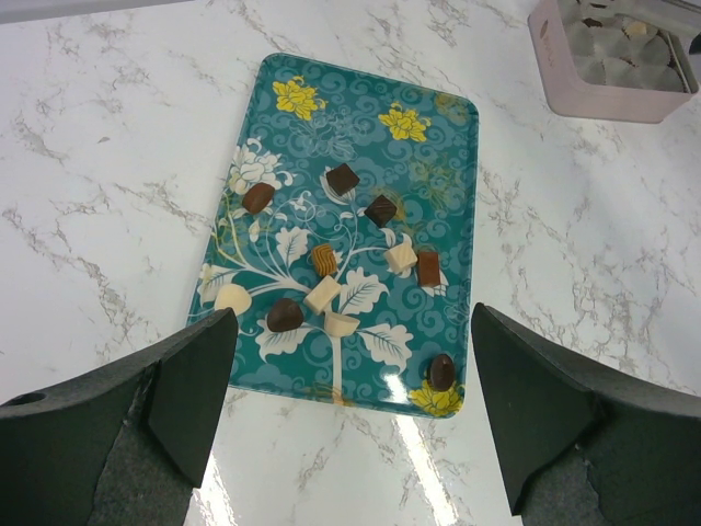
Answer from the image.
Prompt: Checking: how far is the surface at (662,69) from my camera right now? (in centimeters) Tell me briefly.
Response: Looks like 58.3 centimetres.

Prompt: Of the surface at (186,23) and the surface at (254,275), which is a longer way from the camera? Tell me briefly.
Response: The surface at (186,23) is more distant.

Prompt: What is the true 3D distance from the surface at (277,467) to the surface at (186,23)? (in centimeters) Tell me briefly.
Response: They're about 50.3 centimetres apart.

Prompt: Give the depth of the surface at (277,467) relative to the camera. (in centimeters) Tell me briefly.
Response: Depth: 37.4 centimetres.

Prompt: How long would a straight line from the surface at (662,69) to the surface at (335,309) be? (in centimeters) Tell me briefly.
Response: roughly 56.2 centimetres

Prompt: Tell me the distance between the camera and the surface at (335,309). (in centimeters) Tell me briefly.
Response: About 42.3 centimetres from the camera.

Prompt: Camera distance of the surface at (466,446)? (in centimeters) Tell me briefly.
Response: 40.8 centimetres.

